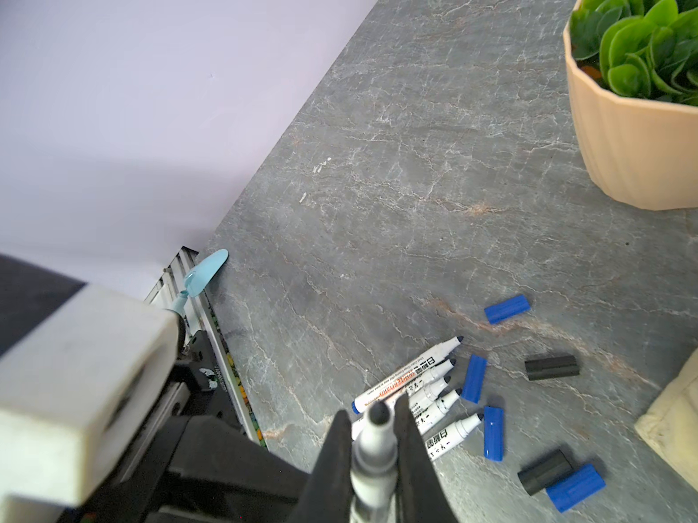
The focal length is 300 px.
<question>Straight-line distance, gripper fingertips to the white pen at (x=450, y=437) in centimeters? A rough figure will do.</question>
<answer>Close to 18cm.</answer>
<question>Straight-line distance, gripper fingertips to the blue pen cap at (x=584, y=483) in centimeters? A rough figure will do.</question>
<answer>Close to 19cm.</answer>
